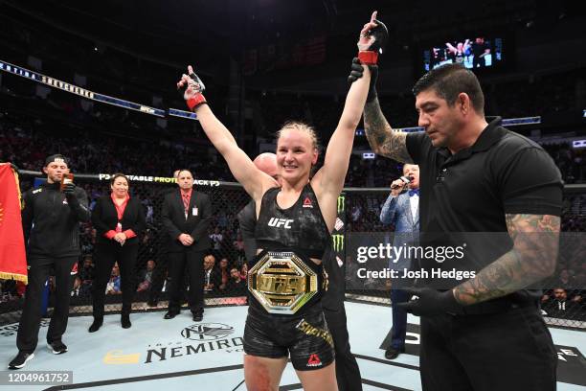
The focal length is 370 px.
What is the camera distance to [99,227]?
413 centimetres

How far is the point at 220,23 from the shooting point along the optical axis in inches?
706

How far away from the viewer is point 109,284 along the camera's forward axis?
21.4ft

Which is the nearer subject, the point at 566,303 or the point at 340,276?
the point at 340,276

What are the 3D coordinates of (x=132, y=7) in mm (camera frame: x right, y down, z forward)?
(-7324, -8592, 16688)

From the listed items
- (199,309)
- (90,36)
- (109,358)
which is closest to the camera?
(109,358)

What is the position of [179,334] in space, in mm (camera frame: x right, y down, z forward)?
(-1210, 1486, 3898)

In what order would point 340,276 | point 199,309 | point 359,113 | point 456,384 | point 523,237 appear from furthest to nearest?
point 199,309 → point 340,276 → point 359,113 → point 456,384 → point 523,237

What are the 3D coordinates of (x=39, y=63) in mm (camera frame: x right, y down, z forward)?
(-10255, -5331, 14797)

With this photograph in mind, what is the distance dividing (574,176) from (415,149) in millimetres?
19011

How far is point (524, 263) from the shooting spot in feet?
3.42

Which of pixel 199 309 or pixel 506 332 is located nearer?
pixel 506 332

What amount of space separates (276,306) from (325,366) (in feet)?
1.01

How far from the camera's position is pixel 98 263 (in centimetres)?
411

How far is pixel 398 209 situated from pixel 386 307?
205 centimetres

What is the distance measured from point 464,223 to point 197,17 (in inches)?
761

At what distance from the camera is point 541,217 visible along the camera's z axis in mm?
1041

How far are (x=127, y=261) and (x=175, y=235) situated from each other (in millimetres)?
617

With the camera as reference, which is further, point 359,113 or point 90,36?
point 90,36

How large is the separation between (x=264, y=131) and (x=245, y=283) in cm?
1671

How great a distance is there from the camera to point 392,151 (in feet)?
5.55

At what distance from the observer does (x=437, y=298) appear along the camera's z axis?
1153mm

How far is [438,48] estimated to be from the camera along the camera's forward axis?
17594 millimetres
